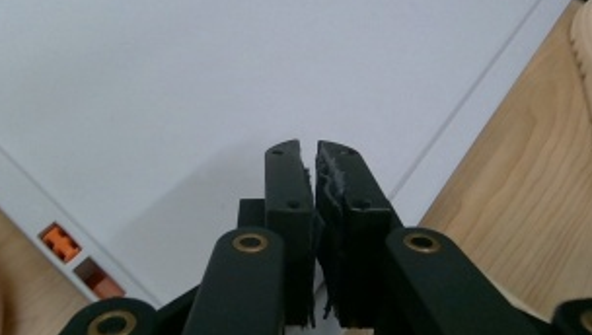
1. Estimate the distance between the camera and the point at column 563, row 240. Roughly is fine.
About 0.33 m.
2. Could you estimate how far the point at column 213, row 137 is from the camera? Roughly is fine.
About 0.12 m.
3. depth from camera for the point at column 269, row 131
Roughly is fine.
About 0.12 m.
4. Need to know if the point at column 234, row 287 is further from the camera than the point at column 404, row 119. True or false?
False.
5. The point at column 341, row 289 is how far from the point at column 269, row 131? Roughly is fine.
About 0.05 m.
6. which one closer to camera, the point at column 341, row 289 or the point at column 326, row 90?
The point at column 341, row 289.
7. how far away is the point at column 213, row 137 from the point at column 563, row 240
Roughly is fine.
About 0.32 m.
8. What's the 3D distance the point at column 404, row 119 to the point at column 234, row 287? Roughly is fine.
About 0.09 m.
